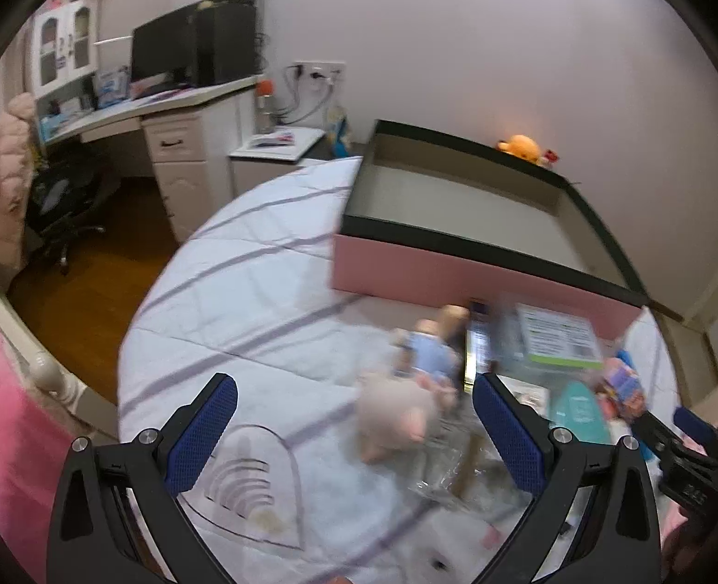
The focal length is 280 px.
> Give me the range from the camera to point (344, 471).
a) 0.115 meters
b) 0.079 meters
c) 0.055 meters
d) 0.166 meters
a
> Give me the range from the camera to point (201, 210).
a) 1.011 meters
b) 0.466 meters
c) 2.192 meters
a
> Give me the range from the camera to point (440, 512).
a) 0.103 meters
b) 0.357 meters
c) 0.664 meters
d) 0.192 meters
a
> Give me the range from the camera to point (369, 110).
a) 0.627 meters
b) 0.359 meters
c) 1.912 meters
d) 1.095 meters
d
